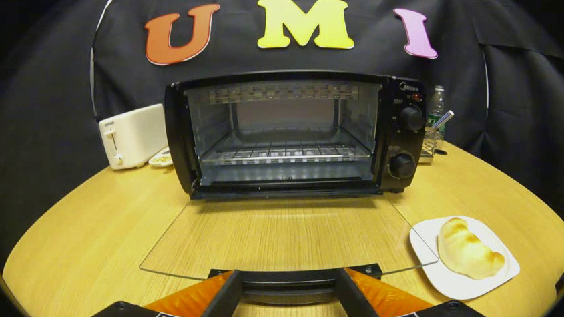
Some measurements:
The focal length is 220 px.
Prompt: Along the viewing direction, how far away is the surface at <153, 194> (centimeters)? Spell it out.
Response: Thirty-six centimetres

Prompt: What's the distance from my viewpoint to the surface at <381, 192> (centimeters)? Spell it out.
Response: Twenty-nine centimetres

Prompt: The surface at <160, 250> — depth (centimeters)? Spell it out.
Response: Twenty-two centimetres

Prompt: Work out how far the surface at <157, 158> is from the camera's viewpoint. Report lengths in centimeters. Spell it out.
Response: Fifty-one centimetres

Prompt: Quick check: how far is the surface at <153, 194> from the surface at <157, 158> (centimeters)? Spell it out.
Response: Nineteen centimetres

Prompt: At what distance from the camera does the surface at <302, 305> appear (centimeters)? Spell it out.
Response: Fourteen centimetres

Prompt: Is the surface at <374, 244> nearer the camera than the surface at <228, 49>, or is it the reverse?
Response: The surface at <374, 244>

